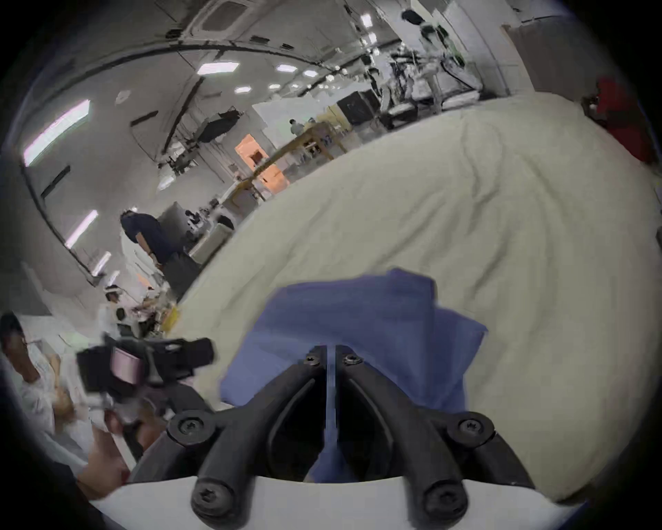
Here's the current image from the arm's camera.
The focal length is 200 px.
depth from camera for the point at column 500, row 313
Reply in plain English. Roughly 118 mm.
What depth would a depth sensor at the camera report for the point at column 393, row 297? Reply in plain English. Approximately 182 mm.
The point at column 210, row 112 vs the point at column 387, row 226: is the first one farther from the camera? yes
